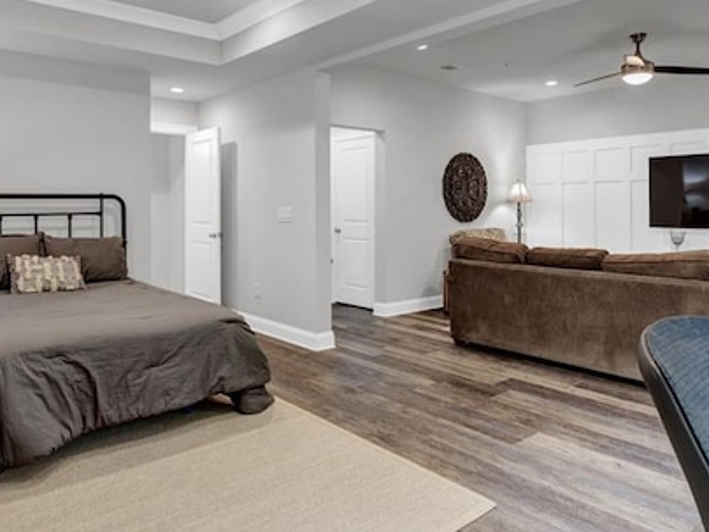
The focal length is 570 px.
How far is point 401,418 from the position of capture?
349cm

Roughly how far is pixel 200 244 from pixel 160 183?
1.22 metres

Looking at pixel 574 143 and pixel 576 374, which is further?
pixel 574 143

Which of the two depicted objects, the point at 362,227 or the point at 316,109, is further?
the point at 362,227

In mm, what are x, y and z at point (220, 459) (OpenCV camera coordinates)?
(-679, 969, 2941)

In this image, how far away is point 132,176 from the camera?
5.22m

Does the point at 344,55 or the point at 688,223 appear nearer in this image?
the point at 344,55

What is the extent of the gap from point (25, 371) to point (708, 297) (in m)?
3.96

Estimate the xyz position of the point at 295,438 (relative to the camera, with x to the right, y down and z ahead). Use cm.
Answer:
(-32, 94, 319)

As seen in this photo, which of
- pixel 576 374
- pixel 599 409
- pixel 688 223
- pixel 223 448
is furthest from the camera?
pixel 688 223

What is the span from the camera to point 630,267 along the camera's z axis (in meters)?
4.11

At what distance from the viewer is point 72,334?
2.89m

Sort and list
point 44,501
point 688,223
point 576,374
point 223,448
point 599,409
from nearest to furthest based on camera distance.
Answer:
point 44,501 → point 223,448 → point 599,409 → point 576,374 → point 688,223

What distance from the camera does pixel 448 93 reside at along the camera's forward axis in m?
7.20

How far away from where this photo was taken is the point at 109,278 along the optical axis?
14.9ft

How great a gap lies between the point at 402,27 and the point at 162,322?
8.44 feet

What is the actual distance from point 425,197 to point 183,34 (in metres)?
3.44

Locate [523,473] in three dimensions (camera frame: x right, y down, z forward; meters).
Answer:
(0.80, 0.98, 2.79)

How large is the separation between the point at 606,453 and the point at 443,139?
489 cm

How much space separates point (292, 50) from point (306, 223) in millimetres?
1515

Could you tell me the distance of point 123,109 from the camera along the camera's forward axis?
16.9 ft

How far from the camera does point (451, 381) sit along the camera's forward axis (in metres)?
4.19

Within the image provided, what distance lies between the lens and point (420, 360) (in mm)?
4763
